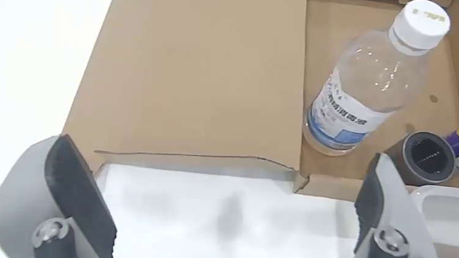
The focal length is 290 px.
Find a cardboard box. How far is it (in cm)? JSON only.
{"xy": [214, 48], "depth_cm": 34.0}
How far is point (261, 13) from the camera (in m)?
0.341
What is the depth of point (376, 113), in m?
0.227
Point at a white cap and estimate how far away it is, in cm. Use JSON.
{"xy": [420, 24], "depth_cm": 16.9}
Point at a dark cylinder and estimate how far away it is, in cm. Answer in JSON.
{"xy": [423, 158], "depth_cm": 27.6}
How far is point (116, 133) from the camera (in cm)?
32.7
